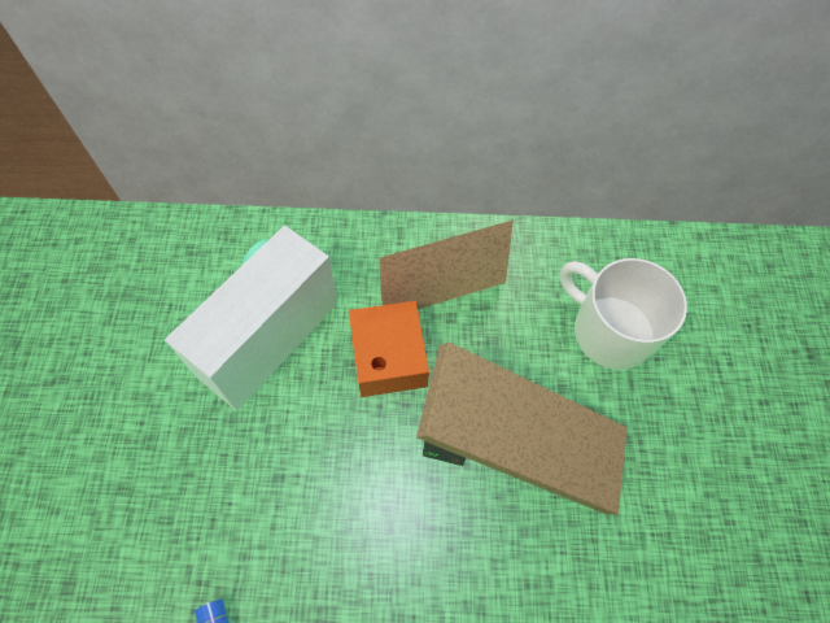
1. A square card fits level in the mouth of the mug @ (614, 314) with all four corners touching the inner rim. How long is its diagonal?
7 centimetres
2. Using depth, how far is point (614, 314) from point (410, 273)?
20 centimetres
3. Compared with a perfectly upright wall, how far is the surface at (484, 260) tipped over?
11 degrees
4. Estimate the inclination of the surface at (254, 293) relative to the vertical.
90 degrees
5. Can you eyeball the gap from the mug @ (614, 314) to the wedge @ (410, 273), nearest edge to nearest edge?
5 centimetres
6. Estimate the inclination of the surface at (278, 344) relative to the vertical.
0 degrees
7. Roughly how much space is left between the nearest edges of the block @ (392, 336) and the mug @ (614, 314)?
13 centimetres
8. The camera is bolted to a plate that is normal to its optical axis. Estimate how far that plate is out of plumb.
64 degrees
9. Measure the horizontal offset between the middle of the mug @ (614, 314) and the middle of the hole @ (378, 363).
22 centimetres
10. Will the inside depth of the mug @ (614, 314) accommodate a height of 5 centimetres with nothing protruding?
yes
